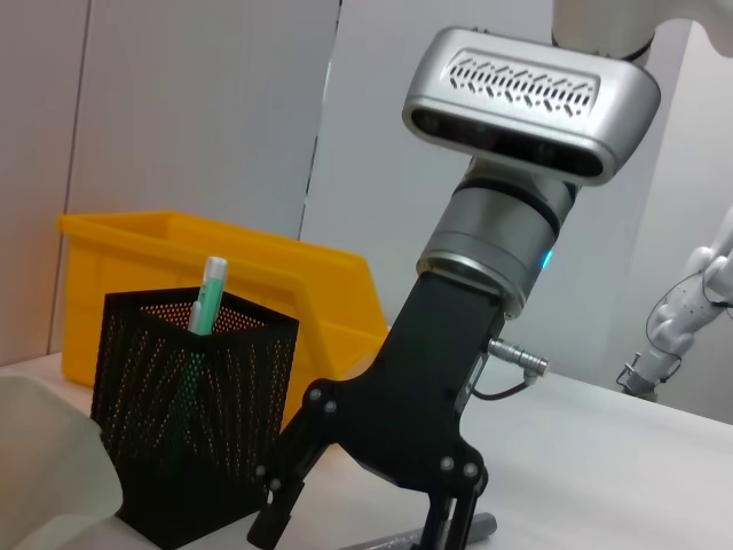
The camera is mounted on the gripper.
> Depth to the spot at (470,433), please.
56.0 cm
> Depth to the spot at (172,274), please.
46.0 cm
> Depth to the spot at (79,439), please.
32.4 cm
